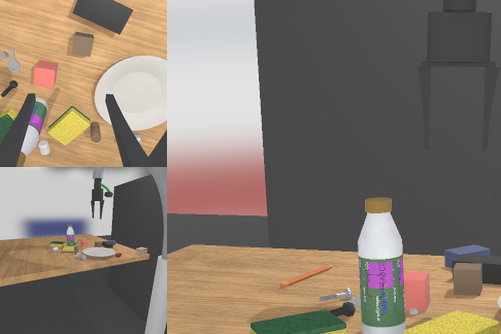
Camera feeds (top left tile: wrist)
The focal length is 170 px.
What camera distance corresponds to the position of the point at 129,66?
13.55 inches

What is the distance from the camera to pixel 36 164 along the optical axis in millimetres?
496

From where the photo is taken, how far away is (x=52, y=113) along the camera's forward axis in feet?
1.353

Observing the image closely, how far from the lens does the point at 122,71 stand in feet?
1.152

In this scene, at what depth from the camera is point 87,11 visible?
27.9cm

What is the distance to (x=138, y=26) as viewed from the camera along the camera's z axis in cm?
32.0

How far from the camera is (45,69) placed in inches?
12.41
